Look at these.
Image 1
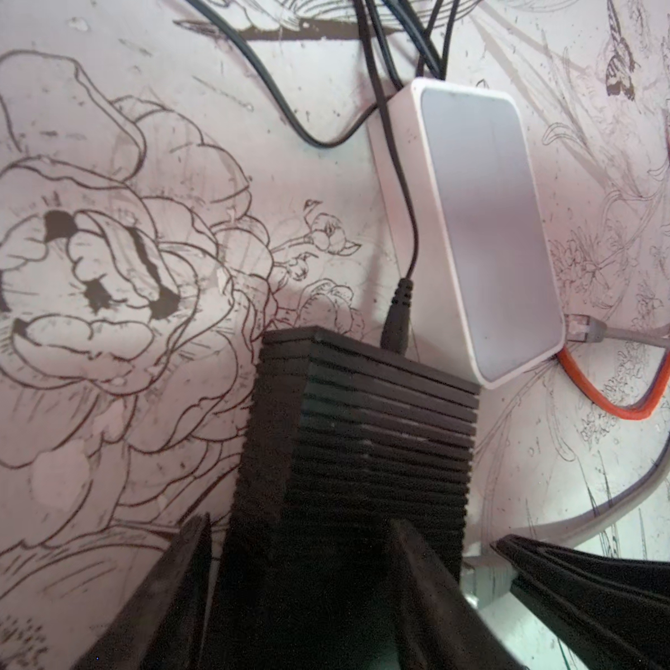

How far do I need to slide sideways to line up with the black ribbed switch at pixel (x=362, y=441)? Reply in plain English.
17 mm to the right or so.
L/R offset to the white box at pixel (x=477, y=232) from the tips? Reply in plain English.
Approximately 67 mm to the right.
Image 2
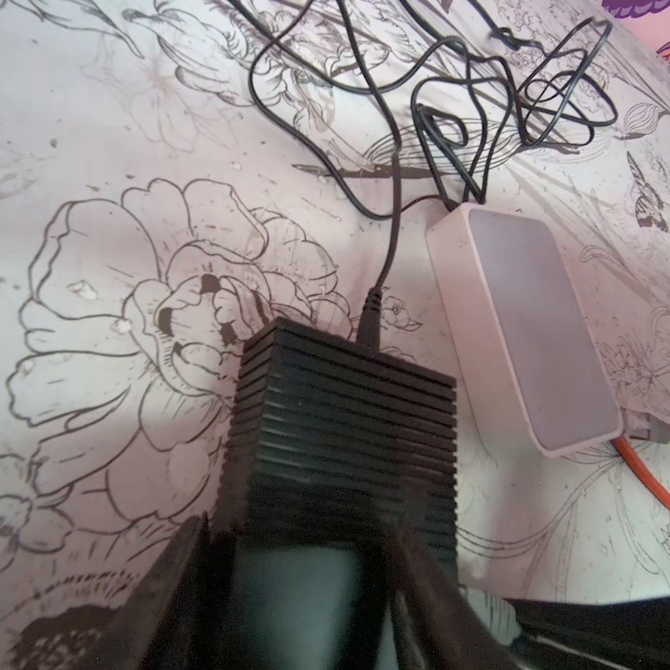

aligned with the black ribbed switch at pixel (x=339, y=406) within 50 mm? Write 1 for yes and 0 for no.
1
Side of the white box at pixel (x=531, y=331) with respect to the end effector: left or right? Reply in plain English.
My answer: right.
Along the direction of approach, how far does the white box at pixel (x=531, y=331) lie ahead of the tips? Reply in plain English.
The white box at pixel (x=531, y=331) is 78 mm ahead.
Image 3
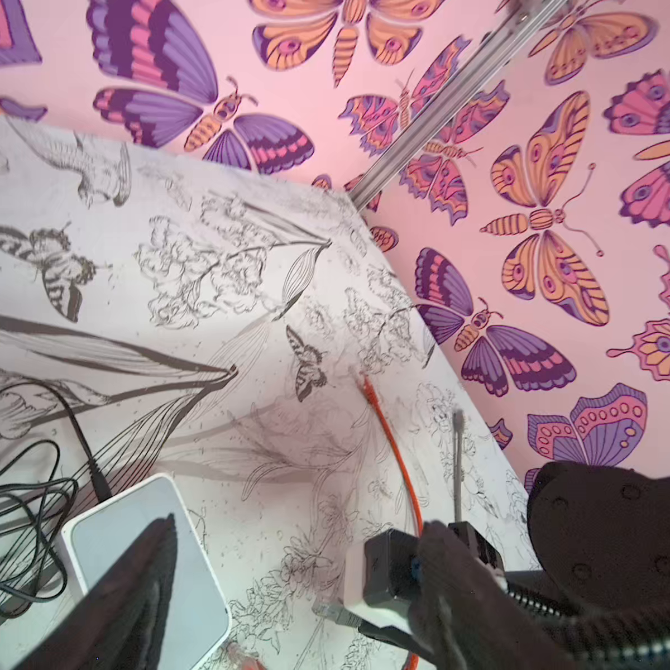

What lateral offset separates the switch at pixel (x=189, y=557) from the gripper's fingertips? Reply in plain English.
Should be 67 mm to the left.
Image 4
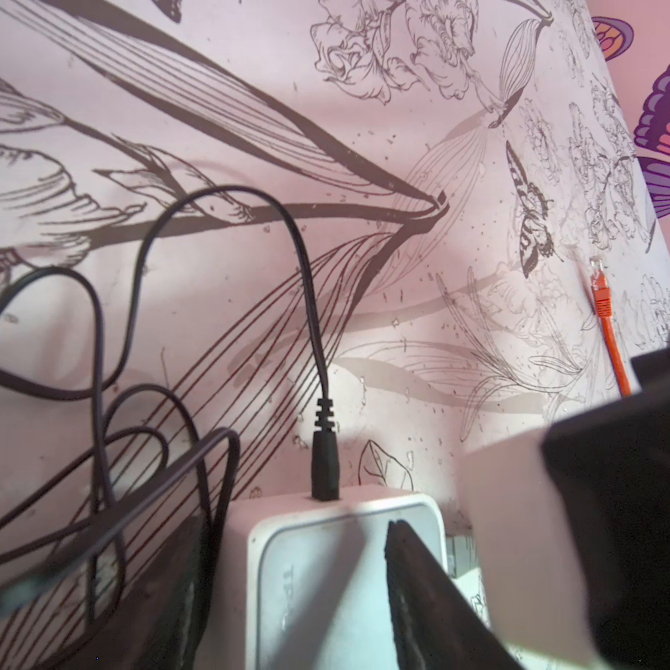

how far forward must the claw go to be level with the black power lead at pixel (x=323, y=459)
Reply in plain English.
21 mm along the approach axis.
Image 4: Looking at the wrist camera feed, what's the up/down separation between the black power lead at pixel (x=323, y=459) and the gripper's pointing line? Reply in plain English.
Go 6 mm up.
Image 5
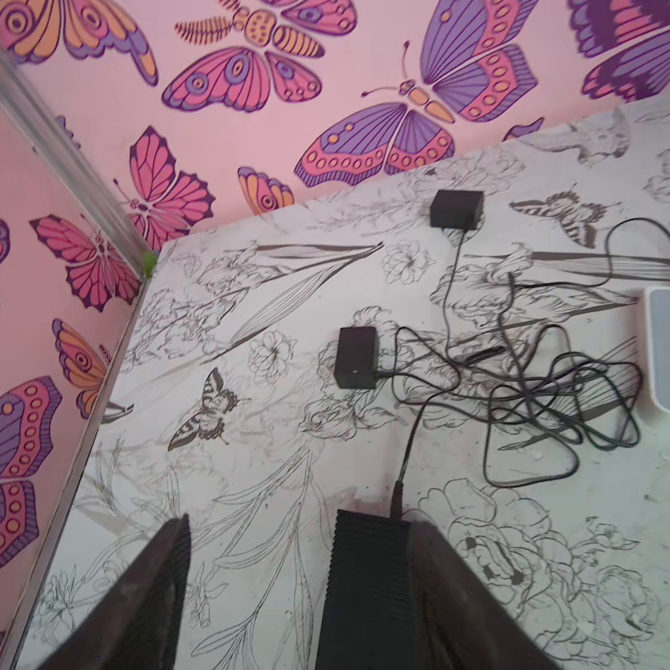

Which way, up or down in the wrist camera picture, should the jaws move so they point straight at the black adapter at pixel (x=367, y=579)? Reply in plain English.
In the picture, down.
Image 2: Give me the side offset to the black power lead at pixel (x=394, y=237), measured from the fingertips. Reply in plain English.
It's 46 mm to the right.
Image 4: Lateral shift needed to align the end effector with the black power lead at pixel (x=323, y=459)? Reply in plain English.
Probably 9 mm to the right.
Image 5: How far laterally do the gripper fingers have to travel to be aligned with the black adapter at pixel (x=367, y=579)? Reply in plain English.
46 mm to the right or so.
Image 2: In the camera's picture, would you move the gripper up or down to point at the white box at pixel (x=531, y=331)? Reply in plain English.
It's up.
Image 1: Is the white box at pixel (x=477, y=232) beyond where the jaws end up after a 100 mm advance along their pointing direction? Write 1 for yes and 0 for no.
0
